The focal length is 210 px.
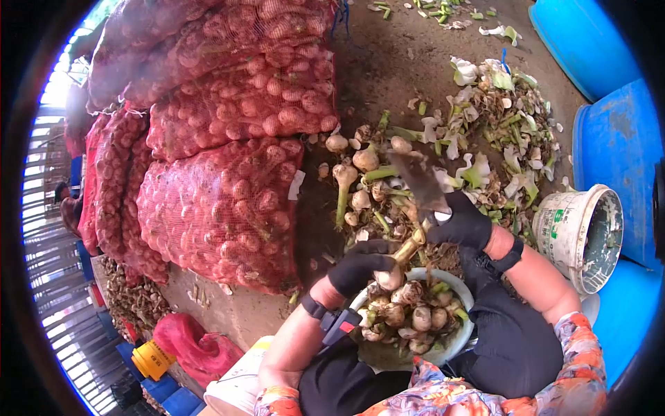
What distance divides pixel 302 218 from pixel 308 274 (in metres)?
0.153

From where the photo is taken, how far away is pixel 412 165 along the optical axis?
0.680 ft

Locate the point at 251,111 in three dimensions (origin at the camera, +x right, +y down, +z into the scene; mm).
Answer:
(-227, -237, 426)

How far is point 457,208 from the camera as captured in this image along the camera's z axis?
10.14 inches

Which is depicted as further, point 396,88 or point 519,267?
point 396,88

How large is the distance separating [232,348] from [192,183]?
725mm

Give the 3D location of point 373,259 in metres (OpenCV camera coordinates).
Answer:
(0.036, 0.067, 0.287)

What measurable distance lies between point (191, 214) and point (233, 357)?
0.671 metres

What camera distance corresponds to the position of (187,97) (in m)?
0.401

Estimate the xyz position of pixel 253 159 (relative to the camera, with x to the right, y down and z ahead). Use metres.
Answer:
(-0.209, -0.114, 0.431)

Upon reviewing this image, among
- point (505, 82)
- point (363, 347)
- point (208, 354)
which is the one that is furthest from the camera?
point (208, 354)

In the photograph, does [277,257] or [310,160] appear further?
[310,160]

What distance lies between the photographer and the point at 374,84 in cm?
50.8

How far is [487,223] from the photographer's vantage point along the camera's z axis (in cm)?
24.8

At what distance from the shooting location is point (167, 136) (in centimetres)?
42.7

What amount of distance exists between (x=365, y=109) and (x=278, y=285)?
511 mm

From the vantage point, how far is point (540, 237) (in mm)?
387

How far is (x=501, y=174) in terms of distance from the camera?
460 mm

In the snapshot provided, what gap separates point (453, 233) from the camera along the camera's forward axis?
262 millimetres

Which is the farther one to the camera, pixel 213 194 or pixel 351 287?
pixel 213 194

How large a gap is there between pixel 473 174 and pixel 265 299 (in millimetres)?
701

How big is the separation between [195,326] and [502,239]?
114.5 centimetres

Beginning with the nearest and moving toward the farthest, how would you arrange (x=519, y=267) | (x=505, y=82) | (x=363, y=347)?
(x=519, y=267)
(x=505, y=82)
(x=363, y=347)
